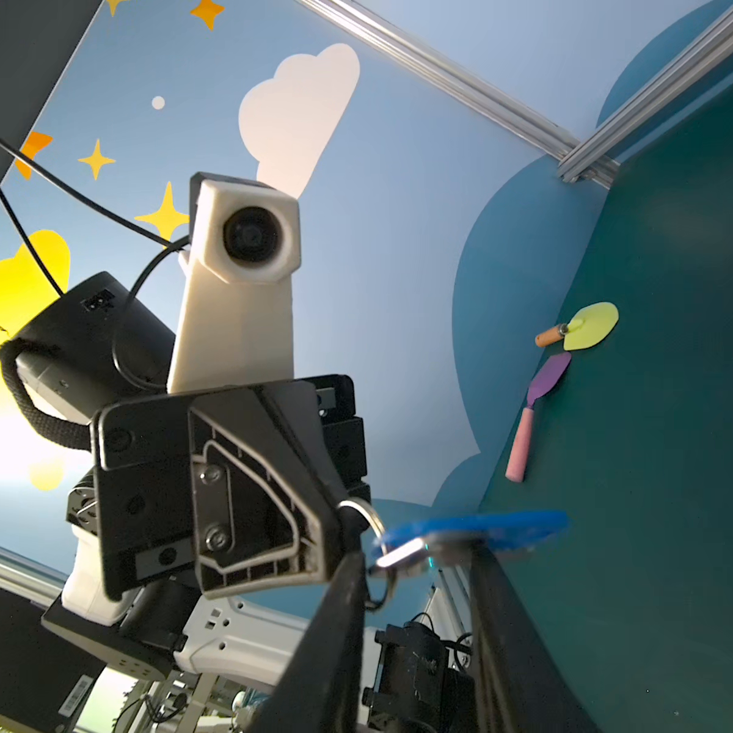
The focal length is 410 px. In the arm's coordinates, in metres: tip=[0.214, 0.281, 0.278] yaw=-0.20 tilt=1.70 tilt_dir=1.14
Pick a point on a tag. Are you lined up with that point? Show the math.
Tag: at (490, 527)
Spot straight below the gripper: right of the picture
Error right in the picture ≈ 0.024 m (measured in the arm's xy plane; from this camera angle, the point appears left of the landing spot)
Error up in the picture ≈ -0.012 m
Picture right, in the arm's axes = (cos(yaw), sin(yaw)) = (cos(-0.20), sin(-0.20)) = (0.980, -0.199)
Picture up, in the arm's axes = (-sin(yaw), cos(yaw)) = (0.199, 0.980)
Move = error right * picture right + error up * picture up = 0.024 * (0.980, -0.199) + (-0.012) * (0.199, 0.980) = (0.021, -0.017) m
Goal = tip + move = (0.214, 0.281) + (0.021, -0.017) = (0.235, 0.264) m
Length of the move = sqrt(0.021^2 + (-0.017)^2) = 0.027 m
Lined up (within 0.02 m)? 0.027 >= 0.02, so no
